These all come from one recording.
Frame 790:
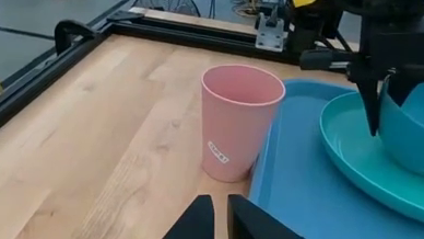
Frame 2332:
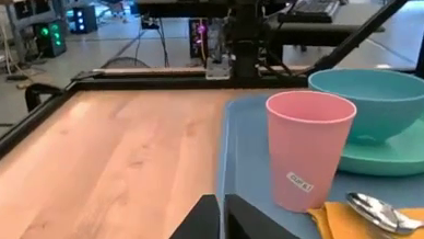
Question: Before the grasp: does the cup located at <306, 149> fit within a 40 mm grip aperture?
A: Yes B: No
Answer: B

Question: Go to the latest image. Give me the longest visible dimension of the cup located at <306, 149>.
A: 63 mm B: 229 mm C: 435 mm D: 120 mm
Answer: D

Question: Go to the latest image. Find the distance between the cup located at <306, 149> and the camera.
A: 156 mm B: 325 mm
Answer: B

